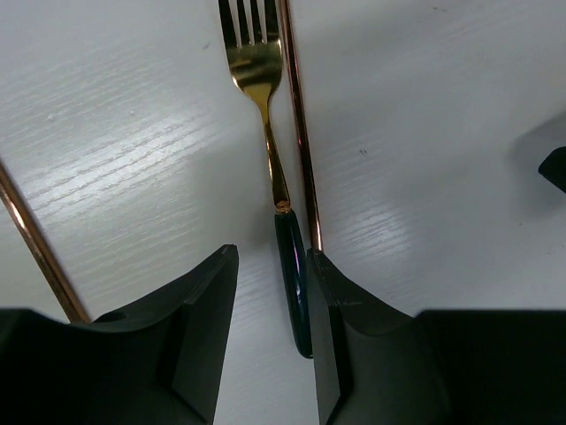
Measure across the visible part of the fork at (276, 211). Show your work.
Real span ≈ 15.1 cm
Endpoints: (252, 43), (295, 343)
Apparent span = √((295 − 252)² + (343 − 43)²) = 303 px
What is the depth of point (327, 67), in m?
0.159
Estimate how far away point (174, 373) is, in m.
0.069
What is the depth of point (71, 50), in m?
0.143
